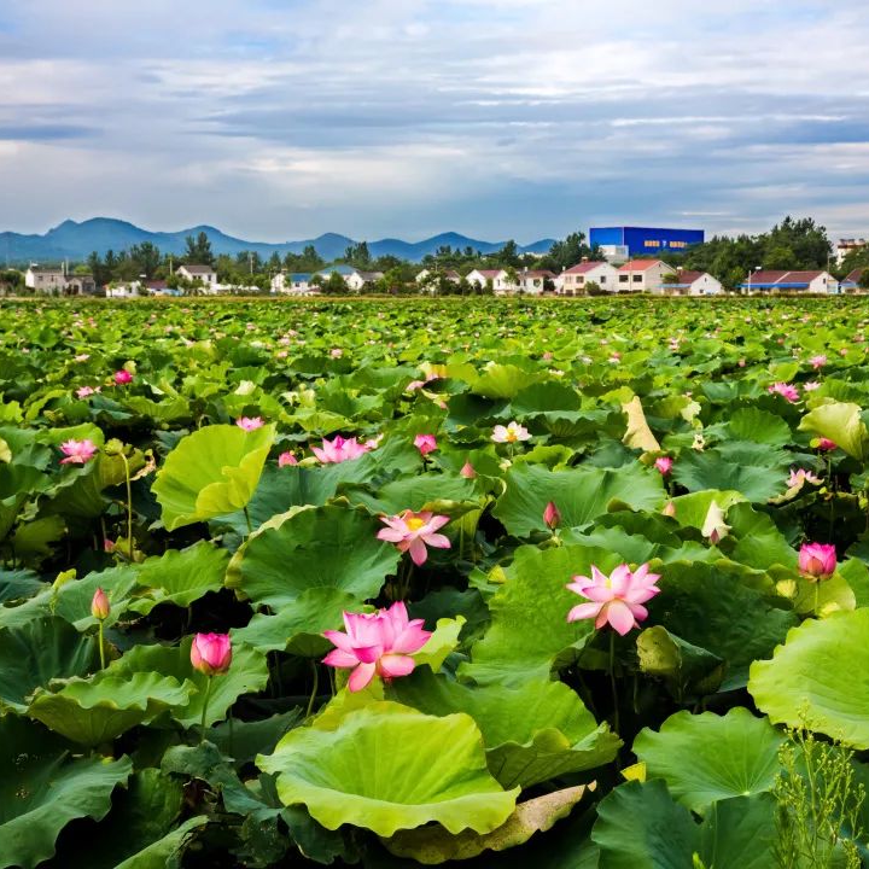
Operator: The pink lotus flower near 377,645 is less than 2.8 metres from camera, true?
Robot: yes
Operator: Work out how far the spot at 354,738 is from the camera's viewpoint.
Robot: 2.25 metres
Operator: Checking: how far is the pink lotus flower near 377,645 from the spot at 354,738?
Robot: 0.17 metres
Operator: Quick one: depth of the spot at 134,427?
Robot: 2.65 metres
Operator: What's the z-distance of the spot at 314,544 from the camera?
Robot: 2.35 metres
Operator: depth from camera for the spot at 508,655
Robot: 2.30 metres
Operator: Please compute the straight-line distance between the spot at 314,544 and the spot at 134,427.
Robot: 0.57 metres
